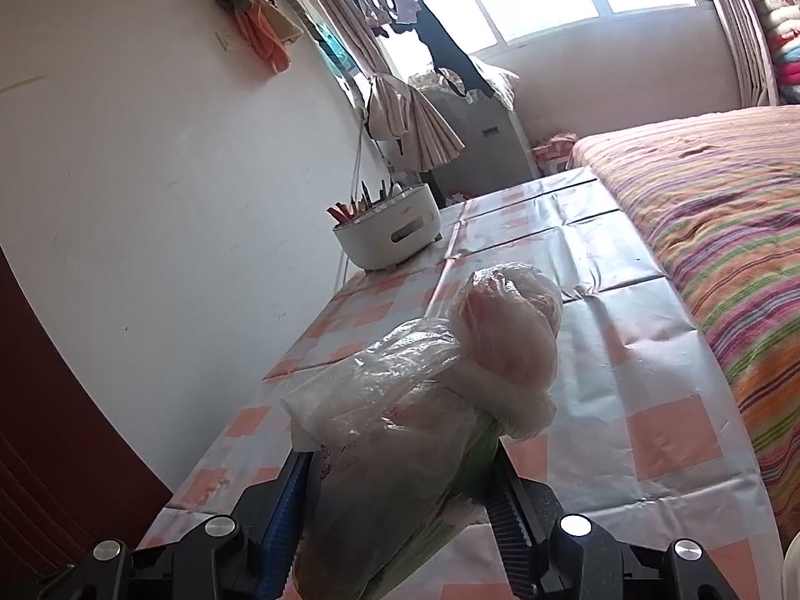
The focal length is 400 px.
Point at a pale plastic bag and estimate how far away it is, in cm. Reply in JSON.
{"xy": [409, 418], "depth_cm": 9.9}
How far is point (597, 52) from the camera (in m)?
1.722
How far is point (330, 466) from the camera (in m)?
0.098
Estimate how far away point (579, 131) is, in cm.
207.8
